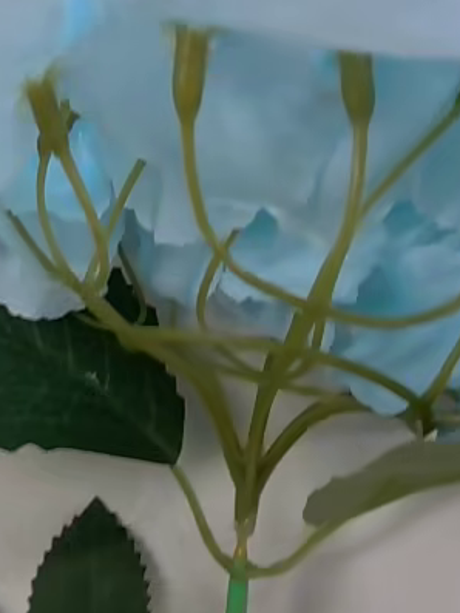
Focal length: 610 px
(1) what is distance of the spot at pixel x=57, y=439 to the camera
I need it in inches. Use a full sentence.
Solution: Measured from the camera, the spot at pixel x=57, y=439 is 3.6 inches away.
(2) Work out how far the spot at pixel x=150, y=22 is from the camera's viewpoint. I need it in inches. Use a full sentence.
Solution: The camera is separated from the spot at pixel x=150, y=22 by 3.1 inches.
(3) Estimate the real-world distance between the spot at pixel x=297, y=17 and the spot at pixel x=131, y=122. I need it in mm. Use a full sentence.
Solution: Measured in 3D, the distance from the spot at pixel x=297, y=17 to the spot at pixel x=131, y=122 is 25 millimetres.
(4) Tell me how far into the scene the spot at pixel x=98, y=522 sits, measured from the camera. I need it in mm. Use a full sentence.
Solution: Along the camera's viewing axis, the spot at pixel x=98, y=522 is 137 millimetres out.
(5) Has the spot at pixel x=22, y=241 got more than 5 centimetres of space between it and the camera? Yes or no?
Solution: Yes
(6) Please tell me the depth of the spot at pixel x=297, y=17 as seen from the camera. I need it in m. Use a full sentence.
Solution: Seen from the camera, the spot at pixel x=297, y=17 lies at a depth of 0.081 metres.
